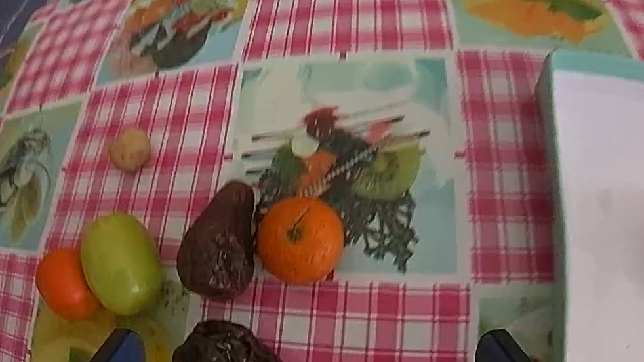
[request] Would panning the wrist camera slightly left bring the tray at [631, 180] nearer the image centre?
[reply] no
[request] Which way must the camera pan, right or left, for the tray at [631, 180] to leave the frame without ever passing the middle?
[reply] left
